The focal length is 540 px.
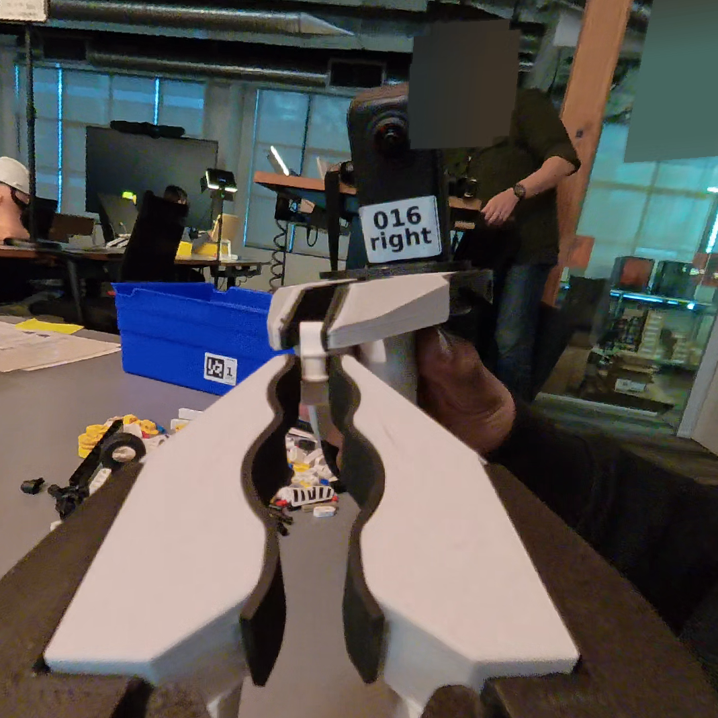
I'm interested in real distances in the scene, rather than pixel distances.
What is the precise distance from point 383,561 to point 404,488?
16mm

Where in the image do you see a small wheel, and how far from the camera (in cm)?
[119, 447], 35.8 cm

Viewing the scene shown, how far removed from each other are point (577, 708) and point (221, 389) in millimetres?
565

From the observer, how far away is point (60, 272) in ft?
8.618

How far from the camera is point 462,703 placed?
56 mm

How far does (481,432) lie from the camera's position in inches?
11.09

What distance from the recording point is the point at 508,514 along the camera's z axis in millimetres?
84

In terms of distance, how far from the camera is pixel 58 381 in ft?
1.816

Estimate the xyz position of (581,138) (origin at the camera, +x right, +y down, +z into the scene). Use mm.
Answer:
(1060, -1034, 2808)

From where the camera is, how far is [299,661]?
0.728 ft

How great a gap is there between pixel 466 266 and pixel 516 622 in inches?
7.94

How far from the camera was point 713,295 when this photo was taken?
4.308m

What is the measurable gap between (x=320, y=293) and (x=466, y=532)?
11.9 cm

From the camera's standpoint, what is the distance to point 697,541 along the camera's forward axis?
319 millimetres

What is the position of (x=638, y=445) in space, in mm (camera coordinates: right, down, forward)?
(1713, 562, 3427)
